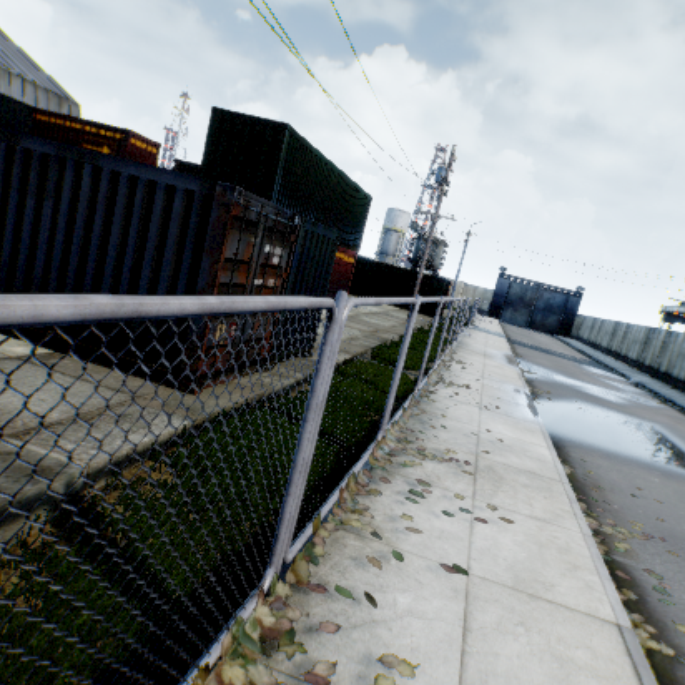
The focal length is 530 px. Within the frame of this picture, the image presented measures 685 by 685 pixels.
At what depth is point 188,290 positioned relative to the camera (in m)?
7.84

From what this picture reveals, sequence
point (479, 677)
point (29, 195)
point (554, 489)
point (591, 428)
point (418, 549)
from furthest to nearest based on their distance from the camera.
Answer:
1. point (591, 428)
2. point (29, 195)
3. point (554, 489)
4. point (418, 549)
5. point (479, 677)

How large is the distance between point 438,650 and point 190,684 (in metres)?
1.73

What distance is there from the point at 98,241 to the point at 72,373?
197cm

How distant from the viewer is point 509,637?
152 inches

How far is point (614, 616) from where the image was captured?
4.46 metres

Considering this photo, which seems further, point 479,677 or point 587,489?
point 587,489

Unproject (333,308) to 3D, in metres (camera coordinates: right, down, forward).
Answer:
(-0.04, -0.20, 3.24)

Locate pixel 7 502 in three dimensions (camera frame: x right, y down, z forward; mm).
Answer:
(-2588, 1261, 4312)

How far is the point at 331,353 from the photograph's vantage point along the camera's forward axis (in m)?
3.49

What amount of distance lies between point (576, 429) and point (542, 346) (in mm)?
30563

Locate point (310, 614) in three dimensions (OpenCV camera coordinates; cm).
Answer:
(-21, 190, 367)

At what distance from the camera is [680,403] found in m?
23.5

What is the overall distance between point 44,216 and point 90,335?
186 cm

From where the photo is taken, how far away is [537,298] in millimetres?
69154

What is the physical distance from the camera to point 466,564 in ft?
15.7

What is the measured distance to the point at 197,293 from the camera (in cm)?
773

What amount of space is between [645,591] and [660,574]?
67 centimetres

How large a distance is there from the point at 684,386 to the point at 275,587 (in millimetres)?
33716

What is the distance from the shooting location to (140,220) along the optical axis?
793 cm

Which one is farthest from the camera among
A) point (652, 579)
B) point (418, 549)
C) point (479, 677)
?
point (652, 579)

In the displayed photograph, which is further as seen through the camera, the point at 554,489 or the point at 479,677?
the point at 554,489

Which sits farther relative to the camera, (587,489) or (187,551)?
(587,489)
